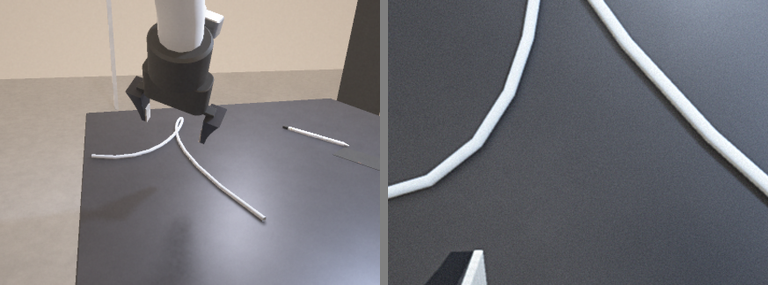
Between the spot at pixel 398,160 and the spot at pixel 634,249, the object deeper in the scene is the spot at pixel 398,160.
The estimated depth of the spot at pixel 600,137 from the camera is 23.1 centimetres.
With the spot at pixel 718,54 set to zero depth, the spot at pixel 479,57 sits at 3.9 centimetres.
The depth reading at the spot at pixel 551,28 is 25.0 centimetres.
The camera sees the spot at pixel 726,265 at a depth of 20.3 centimetres.
